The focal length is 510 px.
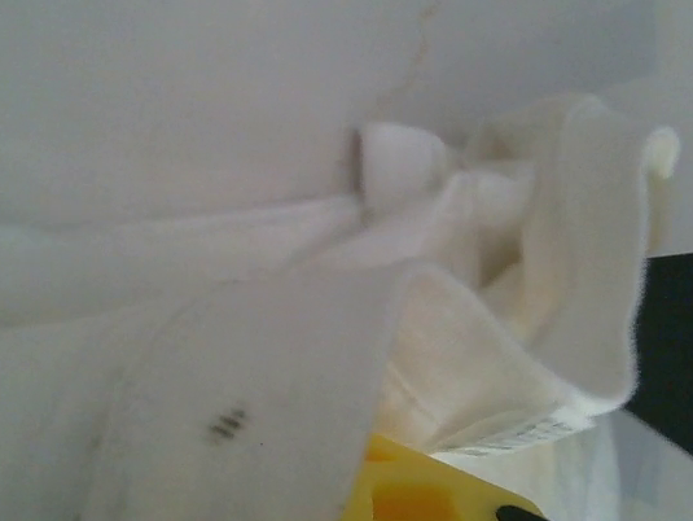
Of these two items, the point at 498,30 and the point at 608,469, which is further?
the point at 608,469

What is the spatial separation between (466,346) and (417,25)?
117 millimetres

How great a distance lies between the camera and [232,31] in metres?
0.127

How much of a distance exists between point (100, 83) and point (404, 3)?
0.340 feet

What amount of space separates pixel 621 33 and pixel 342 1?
0.192 meters

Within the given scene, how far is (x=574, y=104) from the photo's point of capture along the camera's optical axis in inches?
6.07

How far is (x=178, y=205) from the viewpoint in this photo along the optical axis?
0.388ft

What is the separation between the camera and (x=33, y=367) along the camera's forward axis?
0.096m

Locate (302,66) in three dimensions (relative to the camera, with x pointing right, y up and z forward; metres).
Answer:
(-0.012, 0.053, 0.141)

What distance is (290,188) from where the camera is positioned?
0.454ft

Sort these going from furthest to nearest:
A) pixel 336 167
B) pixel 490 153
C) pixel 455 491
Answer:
pixel 490 153, pixel 336 167, pixel 455 491

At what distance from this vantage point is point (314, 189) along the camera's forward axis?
0.470 ft

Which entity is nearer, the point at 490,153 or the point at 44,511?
the point at 44,511

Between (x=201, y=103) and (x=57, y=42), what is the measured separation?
0.032 metres

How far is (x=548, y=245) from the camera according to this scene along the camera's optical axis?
0.466 feet

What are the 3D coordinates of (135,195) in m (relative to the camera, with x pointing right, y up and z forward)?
(-0.047, 0.015, 0.112)

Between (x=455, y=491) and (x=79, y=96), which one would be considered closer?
(x=455, y=491)

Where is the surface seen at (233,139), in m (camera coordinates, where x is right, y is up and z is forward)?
(-0.028, 0.030, 0.128)

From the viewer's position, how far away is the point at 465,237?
0.511ft

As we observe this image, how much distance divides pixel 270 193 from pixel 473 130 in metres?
0.091

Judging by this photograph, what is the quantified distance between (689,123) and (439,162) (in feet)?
0.866

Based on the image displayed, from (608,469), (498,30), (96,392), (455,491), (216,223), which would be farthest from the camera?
(608,469)

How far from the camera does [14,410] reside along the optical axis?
0.093 m
